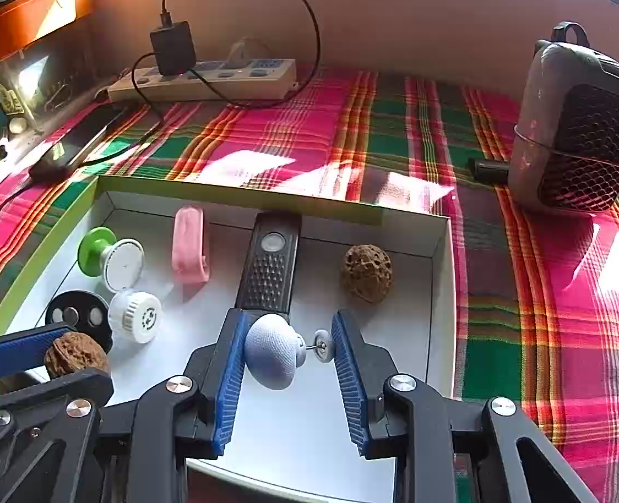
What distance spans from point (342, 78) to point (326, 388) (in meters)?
0.367

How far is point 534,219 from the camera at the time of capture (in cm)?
22.3

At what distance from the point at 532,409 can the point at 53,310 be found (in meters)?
0.270

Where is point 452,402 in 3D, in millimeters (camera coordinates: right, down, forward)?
(39, 40, 78)

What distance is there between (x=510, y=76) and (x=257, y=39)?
34.8 centimetres

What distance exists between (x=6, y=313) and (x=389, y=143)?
0.324 metres

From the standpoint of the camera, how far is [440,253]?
17.9 centimetres

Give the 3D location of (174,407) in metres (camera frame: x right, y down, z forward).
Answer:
(-0.031, 0.038, 0.070)

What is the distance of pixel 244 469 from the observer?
0.128m

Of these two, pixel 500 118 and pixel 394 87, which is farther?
pixel 394 87

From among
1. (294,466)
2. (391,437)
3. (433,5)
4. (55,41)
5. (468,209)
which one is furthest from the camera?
(55,41)

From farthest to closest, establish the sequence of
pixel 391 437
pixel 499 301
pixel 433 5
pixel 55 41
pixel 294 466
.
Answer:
pixel 55 41 → pixel 433 5 → pixel 499 301 → pixel 294 466 → pixel 391 437

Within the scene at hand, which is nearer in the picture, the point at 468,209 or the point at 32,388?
the point at 32,388

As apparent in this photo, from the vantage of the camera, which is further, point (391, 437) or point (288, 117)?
point (288, 117)

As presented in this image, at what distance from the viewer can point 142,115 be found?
353mm

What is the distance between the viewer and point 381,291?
0.166 meters

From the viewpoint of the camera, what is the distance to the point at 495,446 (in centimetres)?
5.9

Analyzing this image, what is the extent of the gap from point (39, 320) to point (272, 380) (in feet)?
0.590

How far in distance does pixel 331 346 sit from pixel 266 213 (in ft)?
0.334

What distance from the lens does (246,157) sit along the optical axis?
10.69 inches

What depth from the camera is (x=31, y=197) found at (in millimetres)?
258

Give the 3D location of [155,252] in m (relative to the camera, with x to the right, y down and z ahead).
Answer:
(-0.102, 0.001, 0.208)

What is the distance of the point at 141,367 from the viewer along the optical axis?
0.159 m
